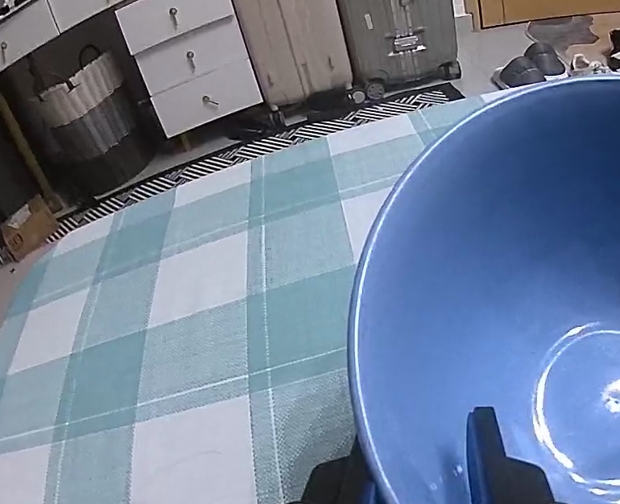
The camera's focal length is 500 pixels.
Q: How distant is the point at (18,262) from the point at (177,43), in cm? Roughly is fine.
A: 113
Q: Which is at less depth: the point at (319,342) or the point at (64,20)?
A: point at (319,342)
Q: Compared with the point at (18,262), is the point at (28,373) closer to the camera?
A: yep
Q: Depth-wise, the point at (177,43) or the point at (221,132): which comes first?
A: point at (177,43)
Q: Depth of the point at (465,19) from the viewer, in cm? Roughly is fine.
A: 240
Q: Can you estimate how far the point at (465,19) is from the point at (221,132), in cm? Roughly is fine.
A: 147
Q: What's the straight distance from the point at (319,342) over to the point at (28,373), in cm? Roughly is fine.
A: 29
